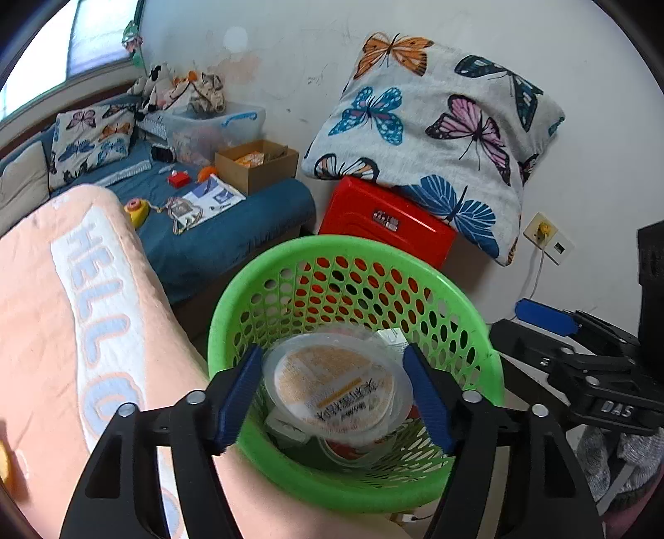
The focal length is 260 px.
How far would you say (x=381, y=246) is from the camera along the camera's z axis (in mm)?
291

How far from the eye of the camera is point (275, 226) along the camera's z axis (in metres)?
0.809

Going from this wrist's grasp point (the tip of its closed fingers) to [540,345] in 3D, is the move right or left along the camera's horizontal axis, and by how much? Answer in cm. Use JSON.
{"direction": "right", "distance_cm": 10.6}

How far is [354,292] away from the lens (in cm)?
33.3

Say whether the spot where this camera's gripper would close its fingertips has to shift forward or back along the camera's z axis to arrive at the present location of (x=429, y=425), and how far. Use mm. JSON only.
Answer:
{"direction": "back", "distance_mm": 52}

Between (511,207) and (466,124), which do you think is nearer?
(466,124)

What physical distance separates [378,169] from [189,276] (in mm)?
530

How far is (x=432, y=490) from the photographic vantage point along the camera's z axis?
119 mm

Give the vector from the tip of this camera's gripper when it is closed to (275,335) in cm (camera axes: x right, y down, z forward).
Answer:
(-7.0, 3.2, 18.0)

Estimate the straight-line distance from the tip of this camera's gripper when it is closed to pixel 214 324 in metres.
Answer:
0.096

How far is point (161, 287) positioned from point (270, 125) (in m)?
0.948

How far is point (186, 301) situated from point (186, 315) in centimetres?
4.8

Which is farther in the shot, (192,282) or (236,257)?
(236,257)

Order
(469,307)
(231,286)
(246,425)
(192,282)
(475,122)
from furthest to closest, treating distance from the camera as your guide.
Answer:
(192,282) > (475,122) > (469,307) > (231,286) > (246,425)

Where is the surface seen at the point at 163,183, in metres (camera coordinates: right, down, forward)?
(-0.659, -0.390, 0.789)

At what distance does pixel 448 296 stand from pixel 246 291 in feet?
0.717

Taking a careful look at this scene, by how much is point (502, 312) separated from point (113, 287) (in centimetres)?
100.6

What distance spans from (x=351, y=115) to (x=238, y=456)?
0.686 meters

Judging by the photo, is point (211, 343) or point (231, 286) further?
point (231, 286)

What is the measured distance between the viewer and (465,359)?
0.821 ft

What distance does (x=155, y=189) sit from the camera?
2.478 ft

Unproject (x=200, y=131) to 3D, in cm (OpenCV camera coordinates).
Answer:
(-47.6, -55.1, 72.3)

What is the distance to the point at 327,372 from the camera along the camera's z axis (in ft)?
0.341

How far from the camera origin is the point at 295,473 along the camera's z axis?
11.7 cm

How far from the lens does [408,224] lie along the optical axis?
476 mm

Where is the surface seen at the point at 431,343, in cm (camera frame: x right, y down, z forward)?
(12.7, 7.8, 30.1)

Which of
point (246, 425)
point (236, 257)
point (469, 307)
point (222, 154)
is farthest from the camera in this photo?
point (222, 154)
